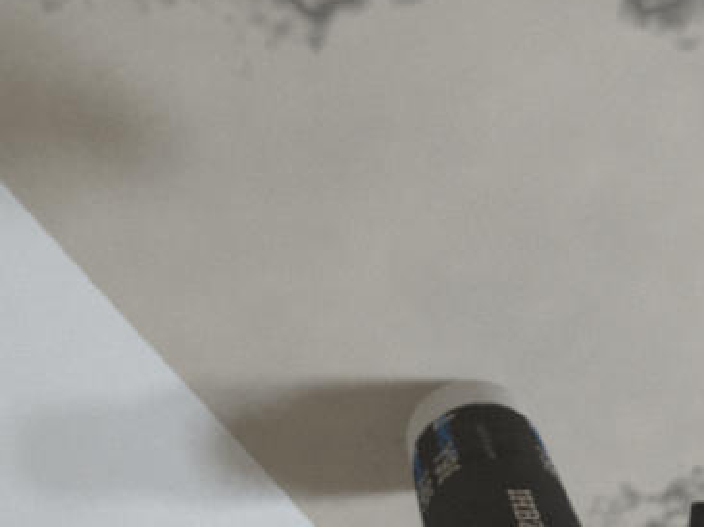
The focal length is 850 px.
Relative to the camera, the spot at pixel (x=258, y=522) sits at a depth of 0.298 meters.
The range from the camera to the spot at pixel (x=276, y=220) is 0.257 meters.
Comparing the spot at pixel (x=639, y=256) and the spot at pixel (x=568, y=508), the more distant object is the spot at pixel (x=639, y=256).
